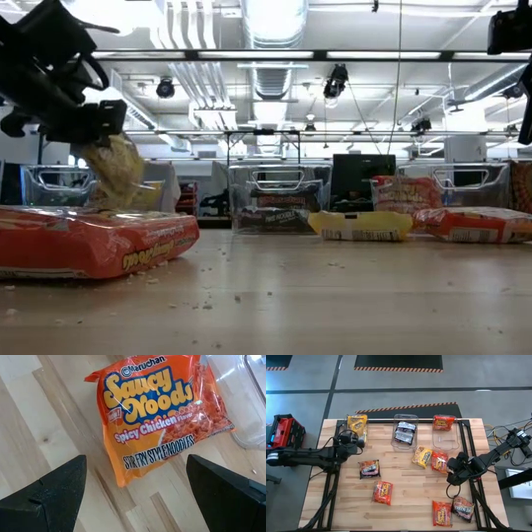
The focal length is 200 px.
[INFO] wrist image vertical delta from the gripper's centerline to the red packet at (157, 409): 1 cm up.
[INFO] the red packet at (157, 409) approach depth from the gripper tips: 9 cm.
